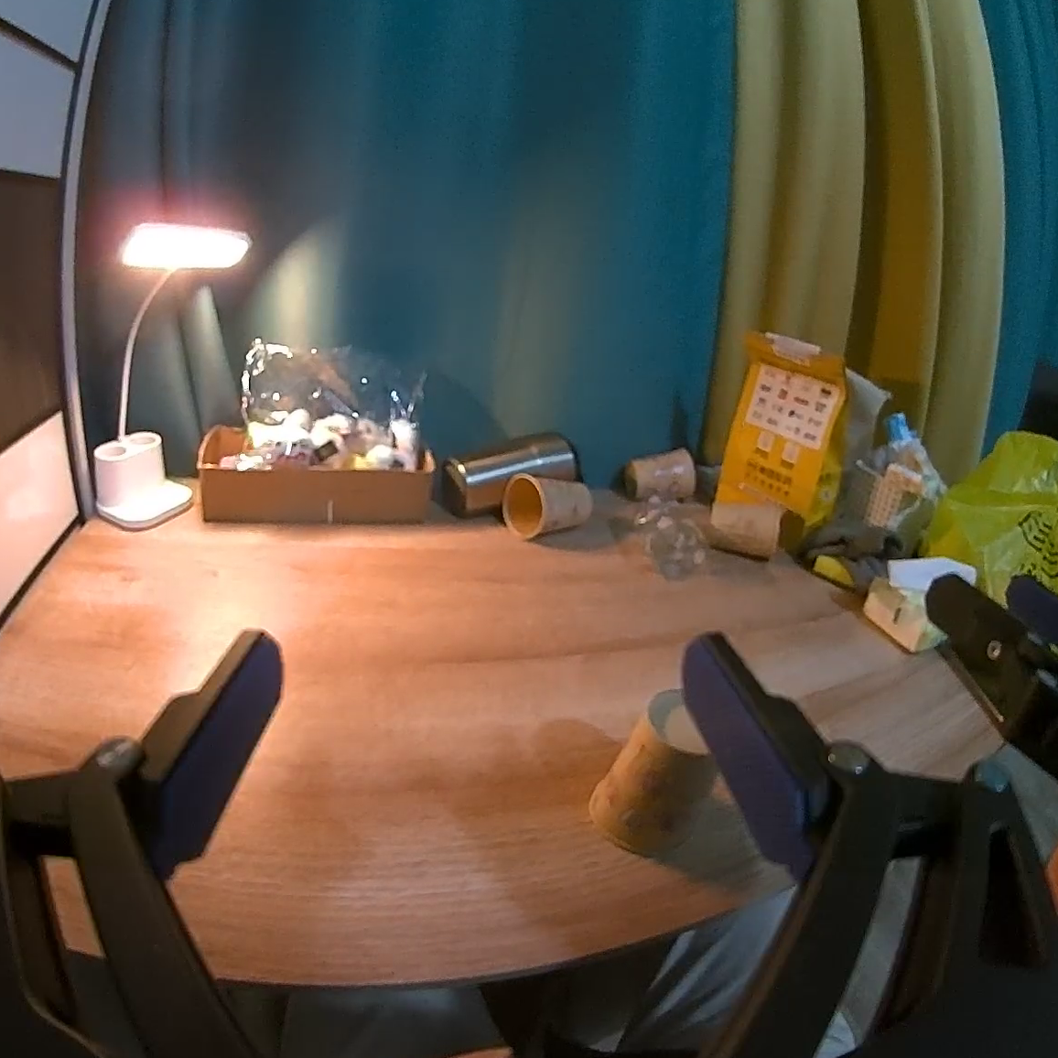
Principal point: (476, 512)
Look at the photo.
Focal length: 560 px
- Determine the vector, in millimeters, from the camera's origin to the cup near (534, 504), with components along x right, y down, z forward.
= (63, 13, 638)
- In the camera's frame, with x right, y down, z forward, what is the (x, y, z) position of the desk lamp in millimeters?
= (-383, 4, 550)
